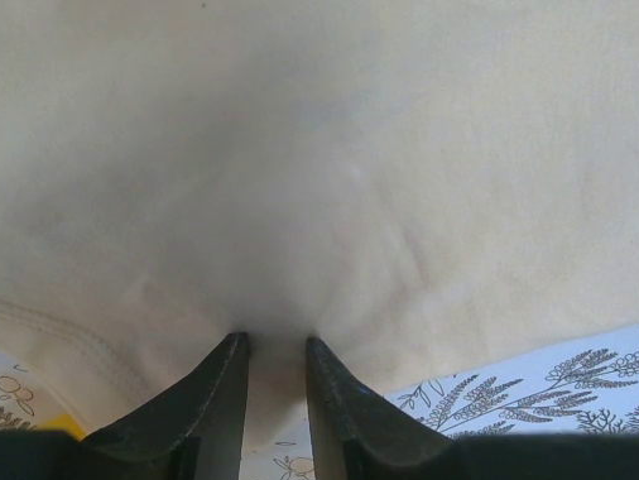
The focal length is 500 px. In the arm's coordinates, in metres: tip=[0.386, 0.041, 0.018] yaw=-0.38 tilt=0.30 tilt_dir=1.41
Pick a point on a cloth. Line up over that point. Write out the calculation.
Cloth: pixel (431, 176)
Going straight down, the gripper lands at: (274, 347)
Gap right in the picture ~ 0.037 m
Gap up in the picture ~ 0.055 m
Picture right, in the arm's axes = (cos(yaw), sin(yaw)) = (cos(-0.38), sin(-0.38)) = (0.929, -0.371)
Picture up, in the arm's axes = (-sin(yaw), cos(yaw)) = (0.371, 0.929)
Move = gap right * picture right + gap up * picture up = 0.037 * (0.929, -0.371) + 0.055 * (0.371, 0.929) = (0.055, 0.037) m
New position = tip + move = (0.386, 0.041) + (0.055, 0.037) = (0.441, 0.078) m
Distance to move = sqrt(0.055**2 + 0.037**2) = 0.066 m
Lined up to begin with (within 0.02 m)? 0.066 >= 0.02, so no
